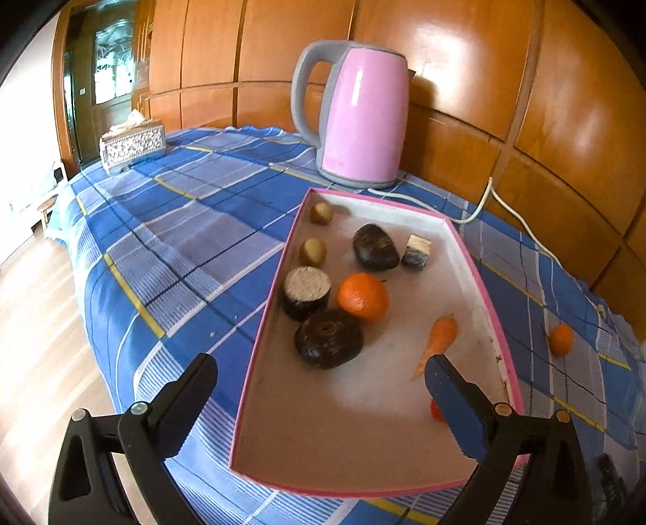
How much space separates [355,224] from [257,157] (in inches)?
11.50

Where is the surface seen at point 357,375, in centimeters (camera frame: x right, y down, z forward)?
(2.4, 7.6, 15.5)

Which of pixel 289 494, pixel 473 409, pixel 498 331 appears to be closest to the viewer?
pixel 473 409

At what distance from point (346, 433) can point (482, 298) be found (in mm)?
168

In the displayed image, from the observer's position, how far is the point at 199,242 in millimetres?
242

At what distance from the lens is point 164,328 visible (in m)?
0.16

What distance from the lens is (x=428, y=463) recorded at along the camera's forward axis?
10.9 centimetres

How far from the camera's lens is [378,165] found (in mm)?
365

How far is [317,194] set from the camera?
0.30 metres

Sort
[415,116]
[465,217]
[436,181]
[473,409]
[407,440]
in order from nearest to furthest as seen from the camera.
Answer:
1. [473,409]
2. [407,440]
3. [465,217]
4. [415,116]
5. [436,181]

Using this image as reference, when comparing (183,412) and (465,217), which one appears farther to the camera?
(465,217)

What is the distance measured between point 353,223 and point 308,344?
0.608 feet

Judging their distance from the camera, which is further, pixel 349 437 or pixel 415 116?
pixel 415 116

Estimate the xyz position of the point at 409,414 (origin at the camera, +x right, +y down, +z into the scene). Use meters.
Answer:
(0.058, 0.099, 0.136)

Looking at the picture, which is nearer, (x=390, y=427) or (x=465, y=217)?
(x=390, y=427)

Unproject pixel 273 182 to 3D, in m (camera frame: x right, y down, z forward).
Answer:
(-0.077, -0.127, 0.376)

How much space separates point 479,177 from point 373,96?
289 mm

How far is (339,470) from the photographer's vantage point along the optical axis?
105mm

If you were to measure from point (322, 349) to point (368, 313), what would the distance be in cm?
4.4

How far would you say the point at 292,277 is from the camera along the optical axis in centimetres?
18.3

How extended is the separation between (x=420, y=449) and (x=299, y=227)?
223 mm

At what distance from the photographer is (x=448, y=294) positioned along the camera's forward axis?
8.91 inches

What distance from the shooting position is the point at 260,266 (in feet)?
0.74
